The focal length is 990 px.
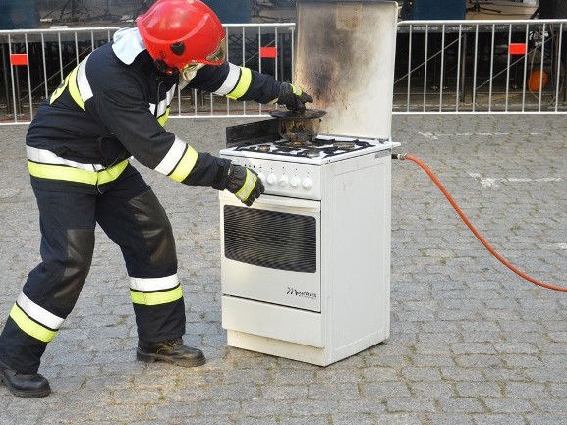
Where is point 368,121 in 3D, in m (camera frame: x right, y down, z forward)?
(0.43, -0.46, 4.99)

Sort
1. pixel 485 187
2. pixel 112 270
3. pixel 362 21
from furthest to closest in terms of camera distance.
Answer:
pixel 485 187 → pixel 112 270 → pixel 362 21

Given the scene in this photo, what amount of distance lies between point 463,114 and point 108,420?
8.30 meters

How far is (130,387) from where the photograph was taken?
4538 millimetres

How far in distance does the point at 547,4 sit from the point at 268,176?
32.8ft

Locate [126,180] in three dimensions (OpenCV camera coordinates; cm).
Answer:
(-73, -15, 460)

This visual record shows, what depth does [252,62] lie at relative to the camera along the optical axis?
13.6 meters

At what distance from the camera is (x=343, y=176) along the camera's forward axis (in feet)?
14.8

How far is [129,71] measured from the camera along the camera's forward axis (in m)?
4.19

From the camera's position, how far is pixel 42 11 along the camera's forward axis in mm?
16464

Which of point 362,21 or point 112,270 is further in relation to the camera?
point 112,270

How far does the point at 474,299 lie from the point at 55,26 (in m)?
10.9

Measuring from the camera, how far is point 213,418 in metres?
4.18

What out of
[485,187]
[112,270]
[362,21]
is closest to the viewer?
[362,21]

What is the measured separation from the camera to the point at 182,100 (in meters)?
13.5

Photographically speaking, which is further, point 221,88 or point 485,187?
point 485,187

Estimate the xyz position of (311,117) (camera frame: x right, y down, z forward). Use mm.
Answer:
(138, -462, 4802)

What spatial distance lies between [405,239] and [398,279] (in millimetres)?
874

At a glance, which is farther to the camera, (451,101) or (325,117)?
(451,101)

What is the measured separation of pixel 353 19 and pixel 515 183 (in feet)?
12.9

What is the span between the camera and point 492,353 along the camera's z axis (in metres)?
4.87

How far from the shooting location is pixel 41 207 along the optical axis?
4371mm

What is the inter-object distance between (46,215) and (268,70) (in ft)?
29.0
